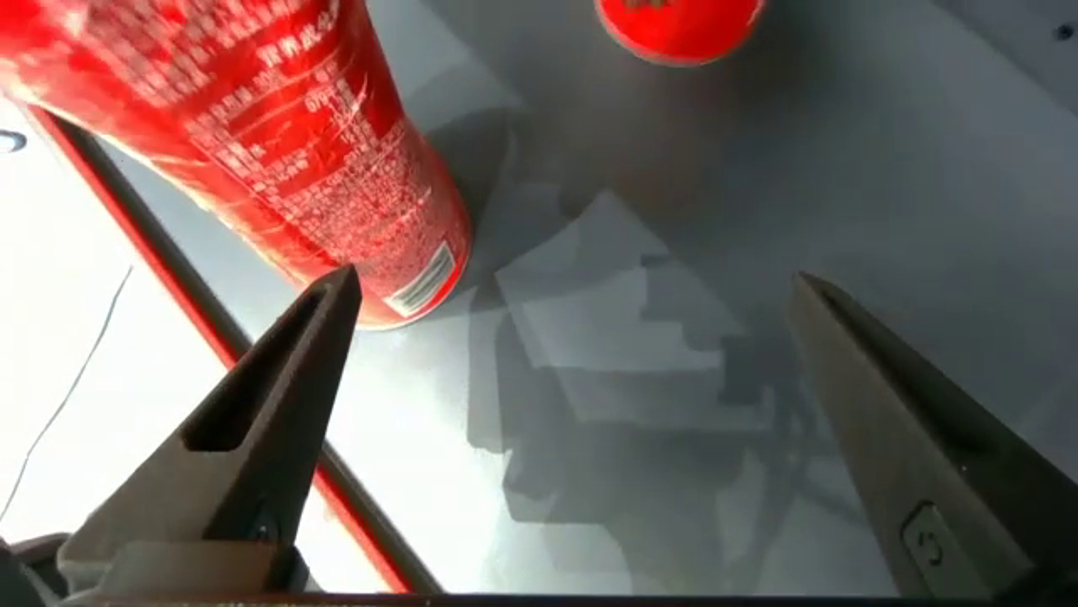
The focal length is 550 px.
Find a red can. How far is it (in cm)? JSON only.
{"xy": [679, 32], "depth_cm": 22.6}
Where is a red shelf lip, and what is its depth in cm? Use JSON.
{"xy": [406, 579], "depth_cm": 19.0}
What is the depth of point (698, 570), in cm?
18.8
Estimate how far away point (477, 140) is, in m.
0.229
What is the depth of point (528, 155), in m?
0.227
